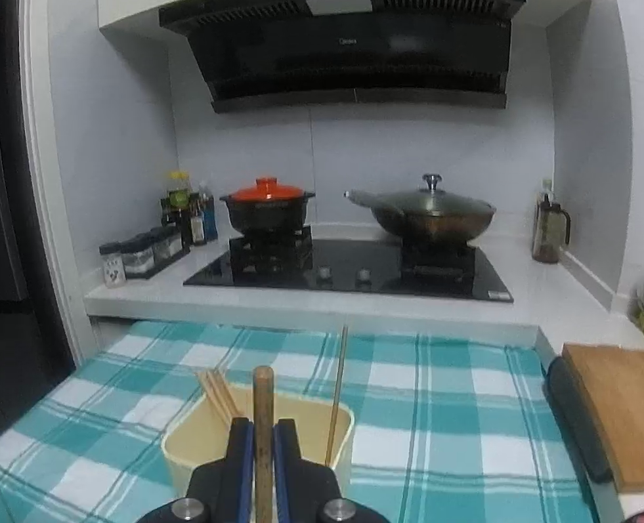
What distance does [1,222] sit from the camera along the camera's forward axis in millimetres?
789

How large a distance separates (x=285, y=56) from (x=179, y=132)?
1.642 ft

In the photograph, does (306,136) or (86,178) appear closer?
(86,178)

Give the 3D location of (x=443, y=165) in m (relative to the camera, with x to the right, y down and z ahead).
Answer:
(0.376, -0.302, 1.182)

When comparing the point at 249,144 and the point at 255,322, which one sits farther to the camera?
the point at 249,144

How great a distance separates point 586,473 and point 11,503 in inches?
28.81

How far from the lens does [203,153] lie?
1309 millimetres

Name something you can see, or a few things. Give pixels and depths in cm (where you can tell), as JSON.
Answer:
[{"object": "lidded wok", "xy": [425, 210], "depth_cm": 85.7}, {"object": "black hob", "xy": [348, 268]}, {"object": "bin", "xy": [195, 446], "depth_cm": 35.7}, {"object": "chopstick", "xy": [263, 498]}, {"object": "red-lidded pot", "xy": [267, 206], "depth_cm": 97.0}, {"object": "range hood", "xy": [343, 39], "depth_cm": 96.1}]

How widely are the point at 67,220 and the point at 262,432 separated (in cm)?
90.9

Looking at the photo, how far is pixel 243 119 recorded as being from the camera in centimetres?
125.2

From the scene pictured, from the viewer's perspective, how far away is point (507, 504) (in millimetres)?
365

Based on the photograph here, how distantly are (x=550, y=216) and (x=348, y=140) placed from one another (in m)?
0.643

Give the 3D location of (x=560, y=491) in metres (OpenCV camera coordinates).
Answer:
(0.307, 0.259, 0.372)

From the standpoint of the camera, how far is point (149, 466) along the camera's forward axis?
0.428 metres

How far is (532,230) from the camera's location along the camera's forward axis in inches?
46.18

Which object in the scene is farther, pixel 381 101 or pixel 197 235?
pixel 197 235

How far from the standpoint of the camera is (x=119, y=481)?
39.7 cm

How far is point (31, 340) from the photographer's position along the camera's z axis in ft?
2.867
